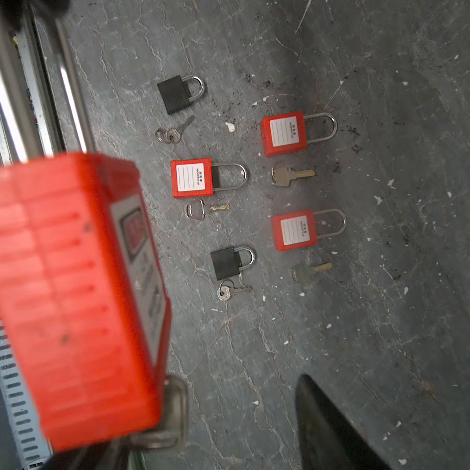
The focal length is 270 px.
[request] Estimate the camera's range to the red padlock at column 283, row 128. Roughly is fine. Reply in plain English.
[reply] Relative to the camera, the red padlock at column 283, row 128 sits at a depth of 0.29 m.
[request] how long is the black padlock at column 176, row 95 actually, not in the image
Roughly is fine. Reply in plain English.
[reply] The maximum extent of the black padlock at column 176, row 95 is roughly 0.05 m.
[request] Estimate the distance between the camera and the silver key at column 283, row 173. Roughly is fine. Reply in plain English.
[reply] The distance between the lens and the silver key at column 283, row 173 is 0.31 m.
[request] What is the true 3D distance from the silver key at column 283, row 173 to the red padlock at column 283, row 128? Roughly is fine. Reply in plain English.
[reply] The 3D distance between the silver key at column 283, row 173 and the red padlock at column 283, row 128 comes to 0.05 m.
